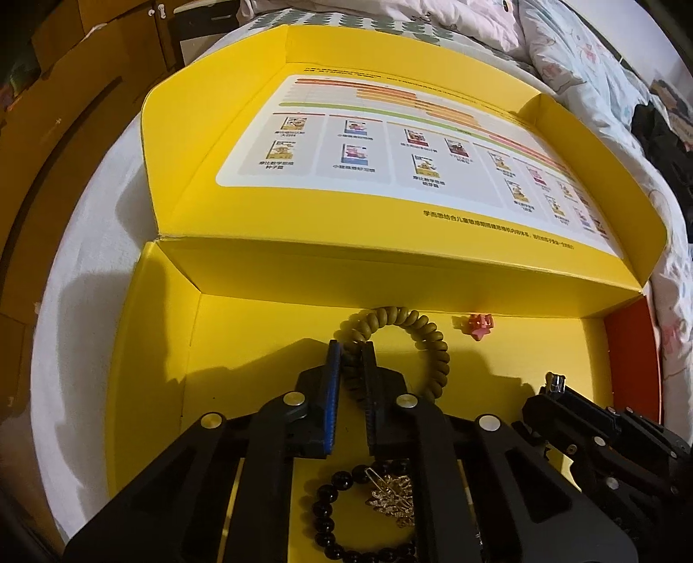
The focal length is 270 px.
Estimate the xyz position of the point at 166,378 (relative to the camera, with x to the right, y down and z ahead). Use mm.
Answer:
(-84, 45, 97)

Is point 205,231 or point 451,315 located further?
point 451,315

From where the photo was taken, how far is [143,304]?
8.3 cm

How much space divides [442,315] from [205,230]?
125 millimetres

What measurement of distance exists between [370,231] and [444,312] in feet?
0.240

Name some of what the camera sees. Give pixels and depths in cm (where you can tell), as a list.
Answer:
- black bead bracelet (328, 510)
- gold filigree clip (390, 497): 9.2 cm
- olive coil bracelet (427, 341)

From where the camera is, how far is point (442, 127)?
0.158m

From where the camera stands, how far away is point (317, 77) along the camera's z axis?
0.625 feet

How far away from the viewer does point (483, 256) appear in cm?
10.0

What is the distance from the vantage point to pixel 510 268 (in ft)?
0.336

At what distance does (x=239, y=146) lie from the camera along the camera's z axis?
0.391 feet

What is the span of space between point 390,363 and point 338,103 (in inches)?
6.71

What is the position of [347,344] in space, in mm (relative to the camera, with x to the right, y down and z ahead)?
(0, 30, 130)

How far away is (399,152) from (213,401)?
0.162 metres

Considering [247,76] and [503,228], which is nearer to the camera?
[503,228]

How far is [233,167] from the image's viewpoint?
110 millimetres

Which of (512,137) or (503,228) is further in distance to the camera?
(512,137)

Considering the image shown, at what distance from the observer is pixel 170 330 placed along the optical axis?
0.104 m
